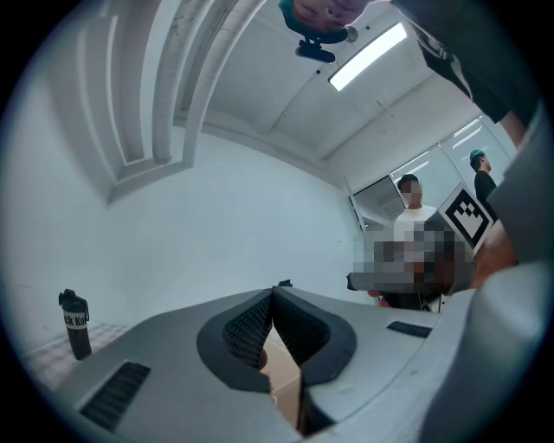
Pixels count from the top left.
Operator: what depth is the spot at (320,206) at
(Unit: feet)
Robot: Seen from the camera, the spot at (320,206) lies at a depth of 5.9 ft.
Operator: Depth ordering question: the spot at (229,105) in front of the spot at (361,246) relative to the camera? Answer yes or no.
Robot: yes
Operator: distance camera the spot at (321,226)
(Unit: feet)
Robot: The spot at (321,226) sits 5.3 ft from the camera.
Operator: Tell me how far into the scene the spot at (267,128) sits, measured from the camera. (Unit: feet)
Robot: The range from the camera to the spot at (267,128) is 6.2 ft.
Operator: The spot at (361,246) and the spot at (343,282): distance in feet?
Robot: The direct distance between the spot at (361,246) and the spot at (343,282) works out to 3.5 ft.
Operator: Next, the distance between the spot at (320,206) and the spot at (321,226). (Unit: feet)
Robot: A straight line from the spot at (320,206) to the spot at (321,226) would be 1.1 ft long.
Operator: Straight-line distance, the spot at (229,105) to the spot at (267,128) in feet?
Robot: The spot at (229,105) and the spot at (267,128) sit about 2.3 ft from each other.
